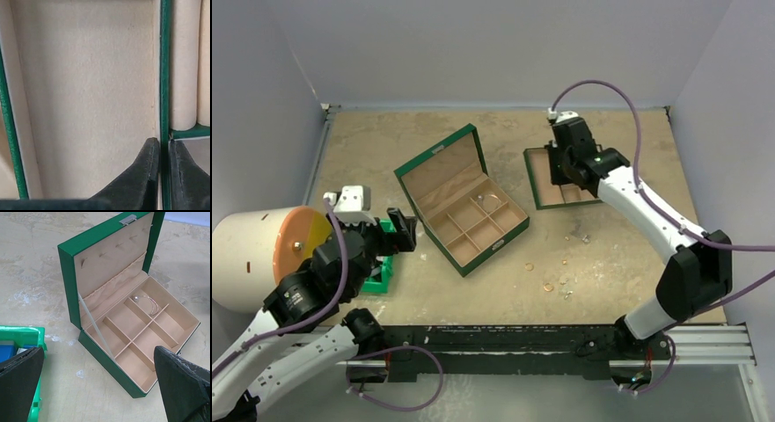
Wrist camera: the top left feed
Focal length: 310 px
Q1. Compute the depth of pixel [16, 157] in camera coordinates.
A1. Approx. 5.7 inches

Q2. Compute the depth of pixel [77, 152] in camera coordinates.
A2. Approx. 6.3 inches

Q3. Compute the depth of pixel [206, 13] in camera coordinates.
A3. Approx. 4.8 inches

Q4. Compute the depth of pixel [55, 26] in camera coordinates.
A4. Approx. 5.5 inches

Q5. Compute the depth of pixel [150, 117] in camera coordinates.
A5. Approx. 6.0 inches

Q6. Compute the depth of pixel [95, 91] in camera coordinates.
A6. Approx. 5.9 inches

